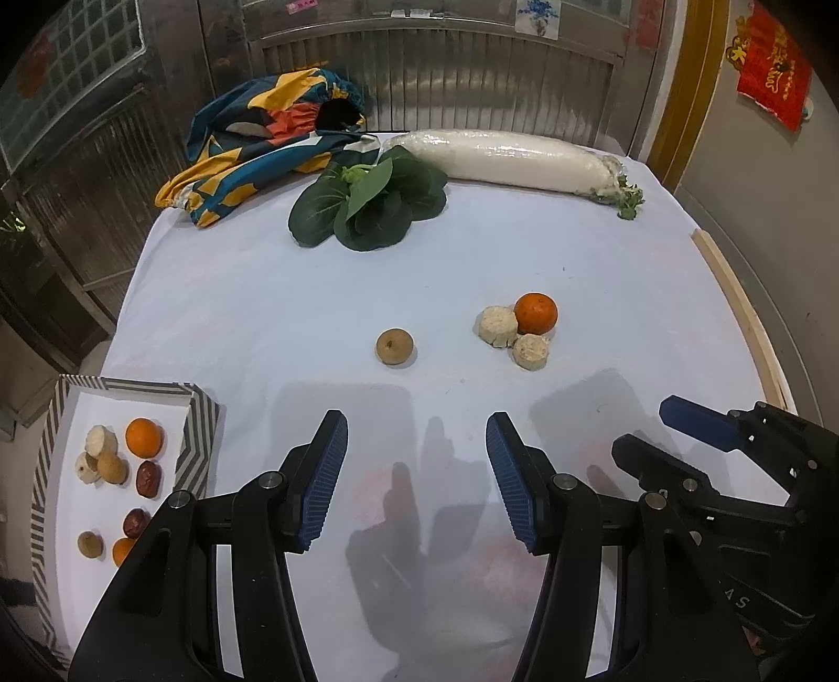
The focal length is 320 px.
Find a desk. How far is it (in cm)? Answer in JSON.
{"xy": [315, 294], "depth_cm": 26.6}
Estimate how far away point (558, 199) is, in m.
0.35
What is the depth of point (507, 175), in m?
0.34
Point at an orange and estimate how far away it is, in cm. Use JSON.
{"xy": [535, 312], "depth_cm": 22.0}
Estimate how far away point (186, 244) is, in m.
0.32
